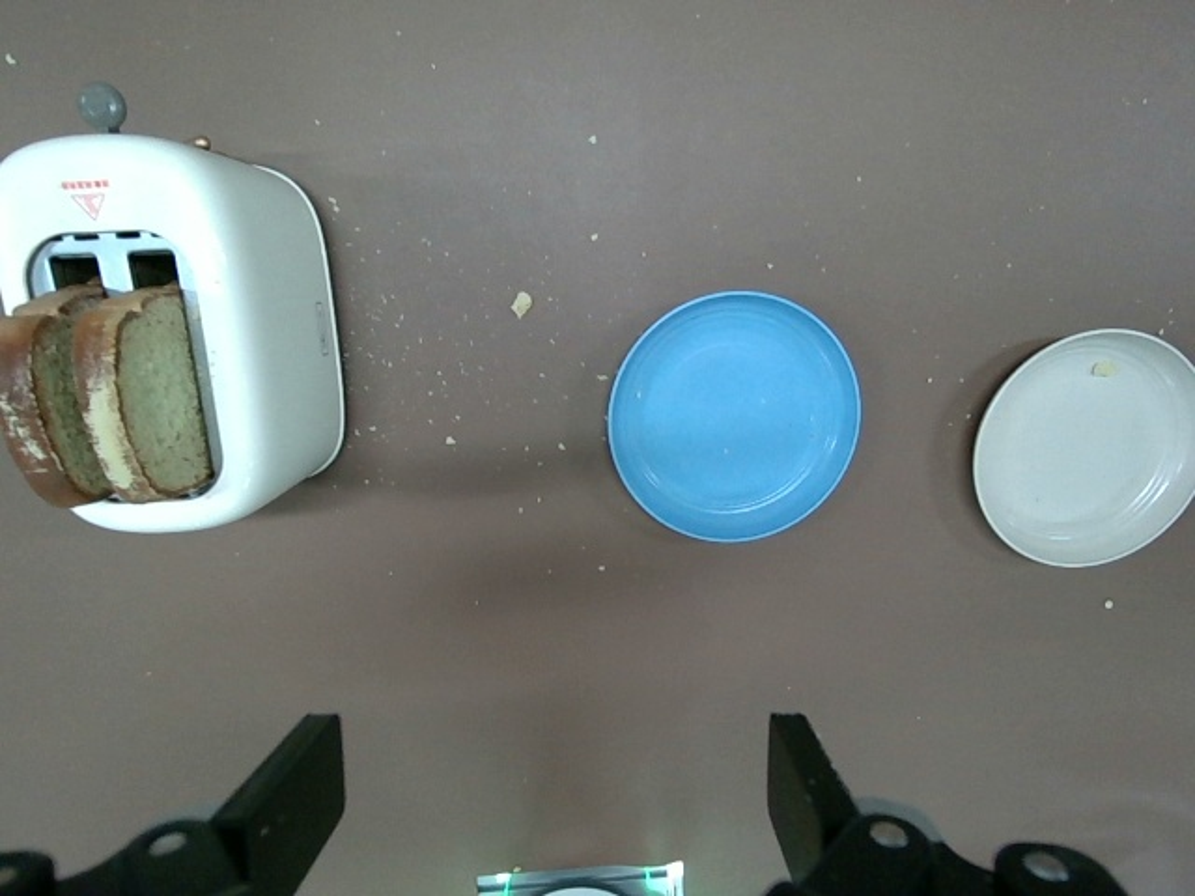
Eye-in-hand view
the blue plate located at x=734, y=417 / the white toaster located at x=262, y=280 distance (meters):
0.354
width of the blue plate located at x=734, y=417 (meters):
0.200
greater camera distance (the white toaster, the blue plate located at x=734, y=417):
blue plate
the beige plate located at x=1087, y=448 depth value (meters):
0.599
